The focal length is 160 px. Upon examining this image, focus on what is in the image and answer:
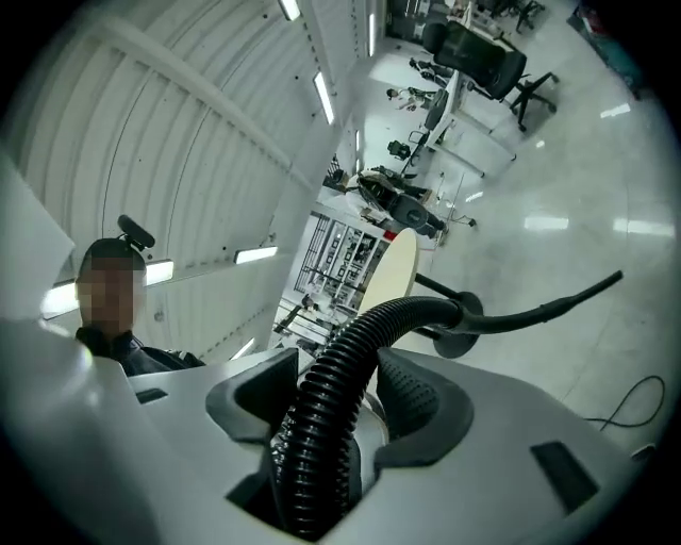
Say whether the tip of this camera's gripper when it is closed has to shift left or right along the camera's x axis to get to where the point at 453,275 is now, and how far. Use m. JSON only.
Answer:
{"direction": "right", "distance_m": 1.211}

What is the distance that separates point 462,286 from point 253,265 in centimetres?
366.2

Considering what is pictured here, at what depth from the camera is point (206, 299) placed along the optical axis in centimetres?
229.0

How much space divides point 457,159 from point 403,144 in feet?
15.30

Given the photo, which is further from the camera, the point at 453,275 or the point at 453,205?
the point at 453,205

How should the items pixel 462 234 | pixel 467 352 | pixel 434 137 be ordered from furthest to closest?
1. pixel 462 234
2. pixel 434 137
3. pixel 467 352

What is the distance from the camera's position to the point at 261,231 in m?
3.06

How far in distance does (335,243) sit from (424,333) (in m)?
3.26

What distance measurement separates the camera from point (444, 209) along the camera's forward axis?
2.18m

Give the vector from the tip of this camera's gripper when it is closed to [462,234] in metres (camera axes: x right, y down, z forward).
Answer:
(1.414, -0.440, 1.426)

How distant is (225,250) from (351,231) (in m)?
3.01

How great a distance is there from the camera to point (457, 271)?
1.43 m

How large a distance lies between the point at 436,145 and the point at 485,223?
0.98 meters

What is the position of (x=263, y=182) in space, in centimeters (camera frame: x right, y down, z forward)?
(-129.6, -152.1, 249.8)

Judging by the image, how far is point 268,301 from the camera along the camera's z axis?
4.83 m

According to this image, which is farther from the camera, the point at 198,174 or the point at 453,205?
the point at 453,205

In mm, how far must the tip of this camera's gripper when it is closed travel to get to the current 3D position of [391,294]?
888

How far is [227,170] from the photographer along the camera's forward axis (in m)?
1.70

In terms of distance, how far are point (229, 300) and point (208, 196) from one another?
213.0cm

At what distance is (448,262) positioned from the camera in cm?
164.9

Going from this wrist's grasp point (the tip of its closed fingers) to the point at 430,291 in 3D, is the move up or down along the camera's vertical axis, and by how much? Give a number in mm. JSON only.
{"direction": "down", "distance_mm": 215}

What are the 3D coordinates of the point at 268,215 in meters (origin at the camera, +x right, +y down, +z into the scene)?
(-1.402, -1.097, 3.077)

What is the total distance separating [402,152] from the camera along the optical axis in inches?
182.19

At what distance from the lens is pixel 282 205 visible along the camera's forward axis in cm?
340.9

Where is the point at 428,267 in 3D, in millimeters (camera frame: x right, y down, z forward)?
(1280, -20, 2097)

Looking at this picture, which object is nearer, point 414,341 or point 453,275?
point 453,275

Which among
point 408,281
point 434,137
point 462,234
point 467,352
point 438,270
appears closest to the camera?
point 408,281
